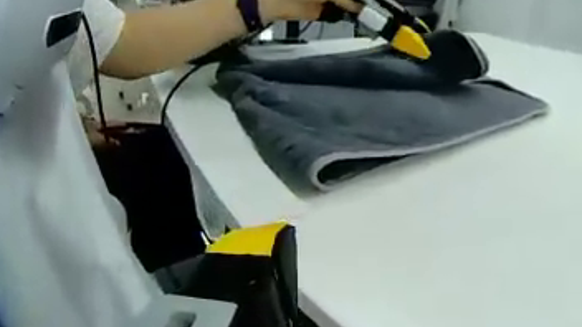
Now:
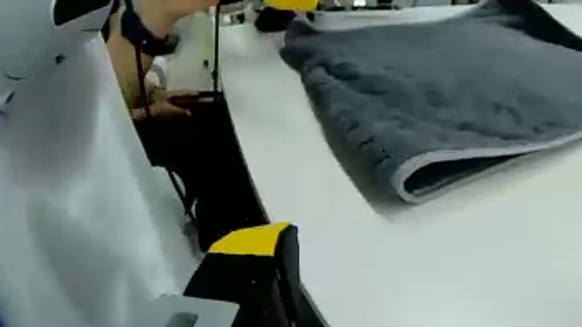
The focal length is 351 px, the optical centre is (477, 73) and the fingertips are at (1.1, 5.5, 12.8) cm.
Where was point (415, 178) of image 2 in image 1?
[325, 171]
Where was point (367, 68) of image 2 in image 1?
[286, 95]
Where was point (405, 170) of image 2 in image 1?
[317, 166]
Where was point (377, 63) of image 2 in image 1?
[294, 91]
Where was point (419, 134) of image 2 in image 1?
[329, 143]
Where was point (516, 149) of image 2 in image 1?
[402, 150]
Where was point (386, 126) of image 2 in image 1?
[303, 137]
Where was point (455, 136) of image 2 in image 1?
[355, 142]
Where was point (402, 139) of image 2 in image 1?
[315, 146]
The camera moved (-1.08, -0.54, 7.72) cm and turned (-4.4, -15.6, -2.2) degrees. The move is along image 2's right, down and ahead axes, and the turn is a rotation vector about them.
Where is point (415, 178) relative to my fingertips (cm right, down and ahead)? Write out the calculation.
Same point in image 1: (325, 171)
Lens distortion: too large to triangulate
Depth by eye ≈ 18.6 cm
Right of the camera ≈ -3.5 cm
Down from the camera ≈ 5.8 cm
From the fingertips = (right, down, depth) − fingertips = (-3.5, 5.8, 18.6) − (1.1, 5.5, 12.8) = (-4.6, 0.3, 5.8) cm
Would closing now pinch that exact spot? no
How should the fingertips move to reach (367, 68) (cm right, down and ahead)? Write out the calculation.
Same point in image 1: (286, 95)
Lens distortion: too large to triangulate
Depth by eye ≈ 29.2 cm
Right of the camera ≈ -9.5 cm
Down from the camera ≈ -0.5 cm
From the fingertips = (right, down, depth) − fingertips = (-9.5, -0.5, 29.2) − (1.1, 5.5, 12.8) = (-10.6, -6.0, 16.4) cm
Would closing now pinch that exact spot? no
